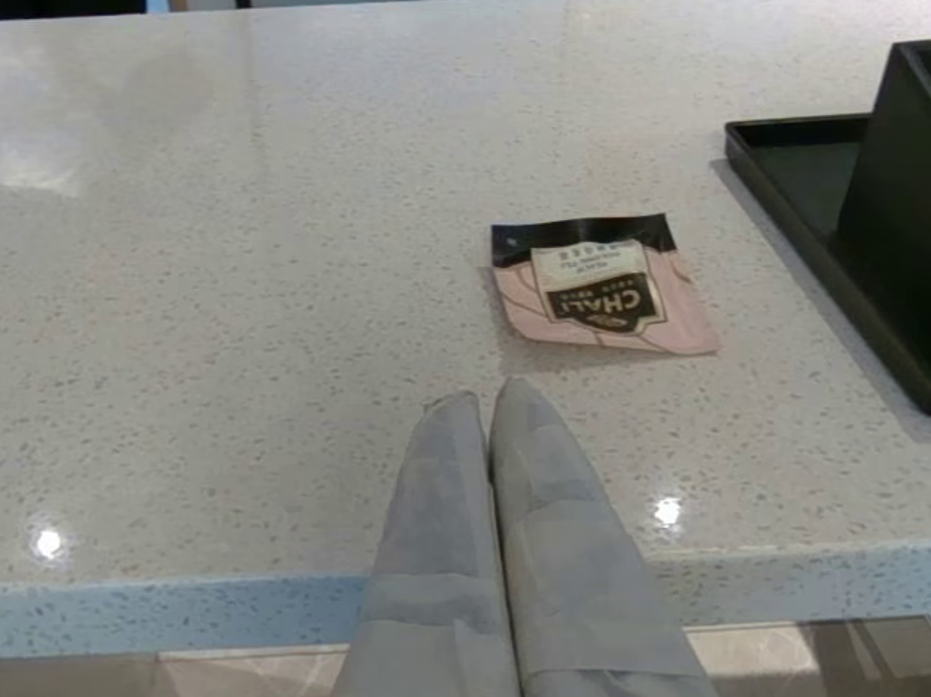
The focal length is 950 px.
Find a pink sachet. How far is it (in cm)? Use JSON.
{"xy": [594, 285], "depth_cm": 42.9}
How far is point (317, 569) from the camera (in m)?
0.326
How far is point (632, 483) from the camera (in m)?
0.349
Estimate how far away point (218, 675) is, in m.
1.338
